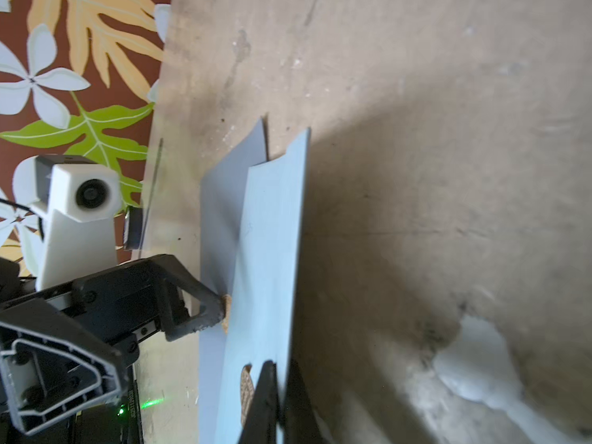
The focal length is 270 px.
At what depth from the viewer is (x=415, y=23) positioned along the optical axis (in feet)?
0.308

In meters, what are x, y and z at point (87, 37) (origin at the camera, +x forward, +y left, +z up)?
(0.426, 0.354, 0.291)

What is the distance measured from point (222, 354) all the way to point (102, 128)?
1.668 feet

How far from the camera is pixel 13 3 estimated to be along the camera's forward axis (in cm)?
36.6

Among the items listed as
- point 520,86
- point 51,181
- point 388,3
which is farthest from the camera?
point 51,181

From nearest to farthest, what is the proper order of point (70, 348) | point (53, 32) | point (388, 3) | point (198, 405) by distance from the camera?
point (388, 3) → point (70, 348) → point (198, 405) → point (53, 32)

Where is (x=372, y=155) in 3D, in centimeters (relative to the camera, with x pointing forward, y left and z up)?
(10.2, -2.8, 2.3)

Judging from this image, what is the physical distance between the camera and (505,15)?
0.075 meters

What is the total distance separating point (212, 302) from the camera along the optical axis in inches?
7.18

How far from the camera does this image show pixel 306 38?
14.0 cm

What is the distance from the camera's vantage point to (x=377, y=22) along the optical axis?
4.18 inches

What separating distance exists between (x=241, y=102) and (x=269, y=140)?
54 millimetres

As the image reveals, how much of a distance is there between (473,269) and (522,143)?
31 millimetres

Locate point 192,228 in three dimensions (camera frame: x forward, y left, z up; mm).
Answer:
(254, 102, -6)

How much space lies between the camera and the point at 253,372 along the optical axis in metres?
0.130

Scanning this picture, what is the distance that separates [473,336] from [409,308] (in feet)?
0.058

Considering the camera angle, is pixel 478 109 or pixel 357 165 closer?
pixel 478 109

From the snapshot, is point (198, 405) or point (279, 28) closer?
point (279, 28)

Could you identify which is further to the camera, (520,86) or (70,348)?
(70,348)

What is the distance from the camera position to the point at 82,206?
16.4 cm

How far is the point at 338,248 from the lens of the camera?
11.1cm

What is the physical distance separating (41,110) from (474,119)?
61.6 centimetres

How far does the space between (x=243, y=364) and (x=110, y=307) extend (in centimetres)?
11.4
